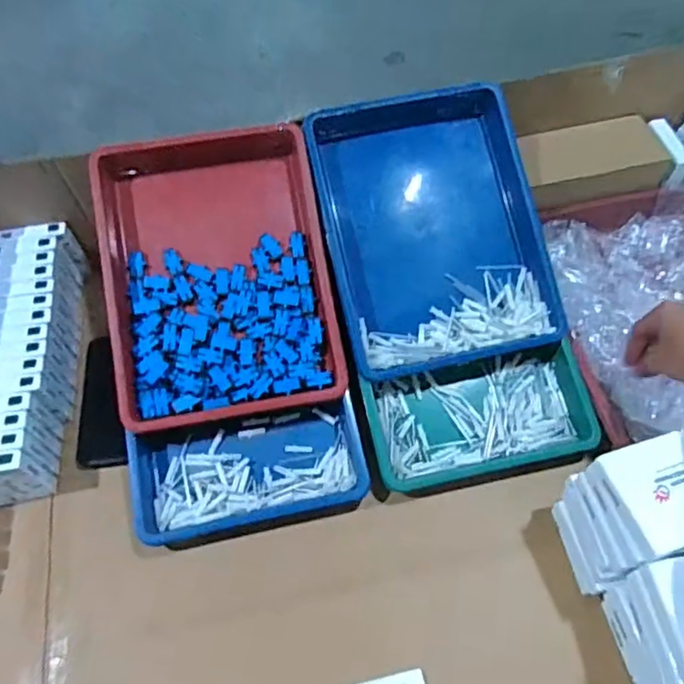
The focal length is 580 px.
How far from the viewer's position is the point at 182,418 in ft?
2.018

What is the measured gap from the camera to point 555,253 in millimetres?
744

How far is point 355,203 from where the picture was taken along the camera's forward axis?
676 millimetres

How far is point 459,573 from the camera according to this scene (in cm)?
58.4

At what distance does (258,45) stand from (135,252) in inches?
86.08

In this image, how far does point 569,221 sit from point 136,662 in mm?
704

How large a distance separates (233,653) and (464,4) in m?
2.246

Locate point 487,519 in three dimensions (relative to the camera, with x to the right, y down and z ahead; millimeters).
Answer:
(152, 185, 603)

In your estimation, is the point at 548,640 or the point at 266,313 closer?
the point at 548,640

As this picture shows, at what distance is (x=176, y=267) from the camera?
2.135ft

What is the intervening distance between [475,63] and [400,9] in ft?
1.377

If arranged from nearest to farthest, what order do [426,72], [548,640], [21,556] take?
[548,640], [21,556], [426,72]

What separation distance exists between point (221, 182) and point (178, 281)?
131mm

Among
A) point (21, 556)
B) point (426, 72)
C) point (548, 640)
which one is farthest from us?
point (426, 72)

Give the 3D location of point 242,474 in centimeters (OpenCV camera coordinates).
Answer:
(-10.6, 14.2, 62.1)

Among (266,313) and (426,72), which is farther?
(426,72)

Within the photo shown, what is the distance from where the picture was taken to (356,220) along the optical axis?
671 millimetres

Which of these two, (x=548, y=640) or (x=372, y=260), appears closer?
(x=548, y=640)

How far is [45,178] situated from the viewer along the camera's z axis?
682mm

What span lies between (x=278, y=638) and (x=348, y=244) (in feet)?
1.364

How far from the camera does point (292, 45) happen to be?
2456 millimetres

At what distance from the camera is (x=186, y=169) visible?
0.677 m

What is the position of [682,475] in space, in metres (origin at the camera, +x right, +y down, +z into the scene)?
(0.276, 0.109, 0.470)
